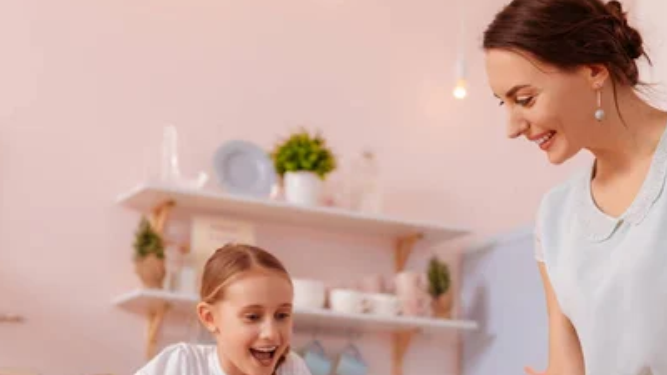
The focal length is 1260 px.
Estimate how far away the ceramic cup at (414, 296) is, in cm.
389.8
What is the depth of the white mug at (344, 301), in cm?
374.8
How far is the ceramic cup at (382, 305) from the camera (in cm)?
381.6
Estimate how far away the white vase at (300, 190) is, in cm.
373.4
